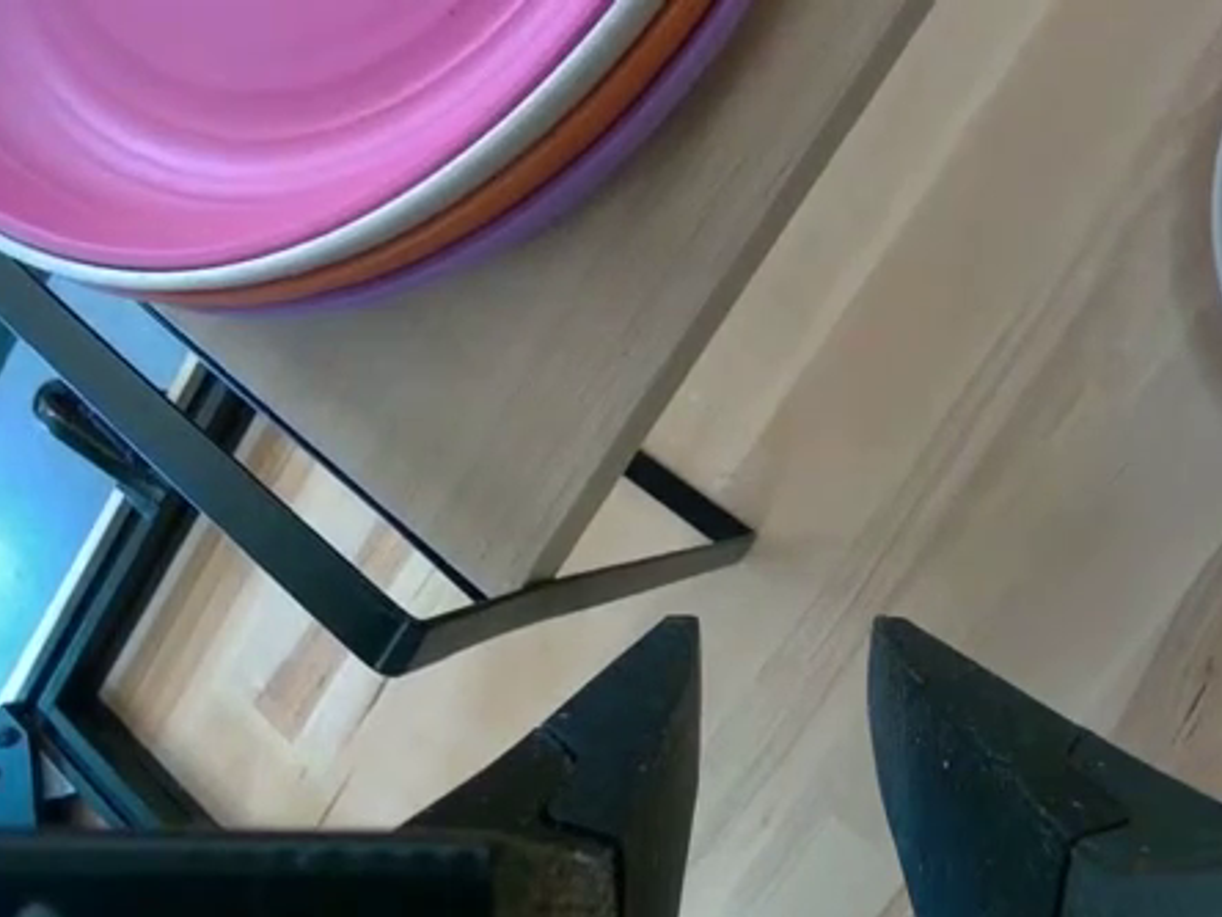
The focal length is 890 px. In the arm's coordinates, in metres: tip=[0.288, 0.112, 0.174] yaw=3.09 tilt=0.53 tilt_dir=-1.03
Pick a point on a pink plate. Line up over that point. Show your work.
Pink plate: pixel (260, 141)
Going straight down, the gripper lands at: (931, 609)
Offset right in the image ~ -0.085 m
Offset up in the image ~ 0.079 m
Image right, in the arm's axes = (cos(yaw), sin(yaw)) = (cos(3.09), sin(3.09)) = (-0.999, 0.052)
Image up, in the arm's axes = (-sin(yaw), cos(yaw)) = (-0.052, -0.999)
Move = offset right * image right + offset up * image up = -0.085 * (-0.999, 0.052) + 0.079 * (-0.052, -0.999) = (0.081, -0.083) m
Target = tip + move = (0.288, 0.112) + (0.081, -0.083) = (0.369, 0.029) m
Length of the move = sqrt(0.081**2 + (-0.083)**2) = 0.116 m
Lined up before the move (within 0.02 m)? 0.116 >= 0.02, so no
